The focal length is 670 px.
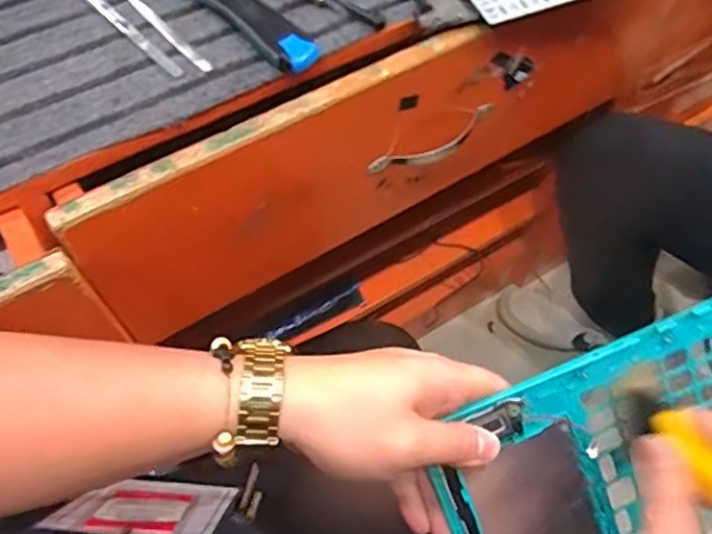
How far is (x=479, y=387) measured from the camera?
379mm

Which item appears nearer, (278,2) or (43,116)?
(43,116)

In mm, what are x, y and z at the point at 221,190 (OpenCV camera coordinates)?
(-95, -55, 493)

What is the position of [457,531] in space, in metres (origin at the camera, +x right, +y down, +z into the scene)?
(0.063, 0.161, 0.399)

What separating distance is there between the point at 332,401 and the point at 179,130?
0.799 feet

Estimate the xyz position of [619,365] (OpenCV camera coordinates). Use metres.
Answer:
(0.161, 0.060, 0.395)

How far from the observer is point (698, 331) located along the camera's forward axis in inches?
15.63

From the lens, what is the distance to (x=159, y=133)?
1.583 ft

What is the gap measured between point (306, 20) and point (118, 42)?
0.464 feet

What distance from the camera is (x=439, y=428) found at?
35.7 centimetres

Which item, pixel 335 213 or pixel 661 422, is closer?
pixel 661 422

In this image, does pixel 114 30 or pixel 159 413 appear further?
pixel 114 30

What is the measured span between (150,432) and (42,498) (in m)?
0.06

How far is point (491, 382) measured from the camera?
0.38m

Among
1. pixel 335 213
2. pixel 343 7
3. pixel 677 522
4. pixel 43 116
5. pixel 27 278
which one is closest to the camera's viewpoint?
pixel 677 522

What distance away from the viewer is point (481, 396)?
38.4 cm

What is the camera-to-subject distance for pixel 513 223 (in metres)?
1.03

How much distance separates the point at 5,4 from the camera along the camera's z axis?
0.54 meters

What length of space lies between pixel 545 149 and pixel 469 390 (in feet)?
1.88

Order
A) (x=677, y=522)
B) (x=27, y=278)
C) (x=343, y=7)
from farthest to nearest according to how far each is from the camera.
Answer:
(x=343, y=7) > (x=27, y=278) > (x=677, y=522)

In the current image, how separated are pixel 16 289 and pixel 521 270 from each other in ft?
3.10

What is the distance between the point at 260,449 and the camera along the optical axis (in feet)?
1.81

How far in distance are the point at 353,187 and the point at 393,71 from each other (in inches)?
4.75
